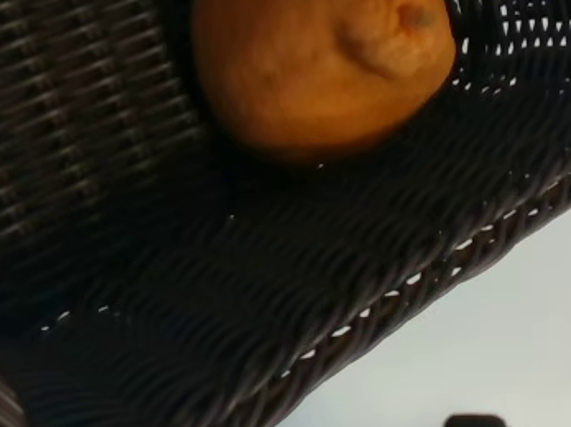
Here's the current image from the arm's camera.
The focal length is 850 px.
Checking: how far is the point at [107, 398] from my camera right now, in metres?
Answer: 0.205 m.
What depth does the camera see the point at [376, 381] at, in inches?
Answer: 13.5 in.
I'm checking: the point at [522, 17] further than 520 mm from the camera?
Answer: No.
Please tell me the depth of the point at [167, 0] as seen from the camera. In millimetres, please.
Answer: 265 mm.
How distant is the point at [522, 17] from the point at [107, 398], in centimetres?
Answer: 20.7 cm.
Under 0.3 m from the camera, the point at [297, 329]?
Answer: Yes.
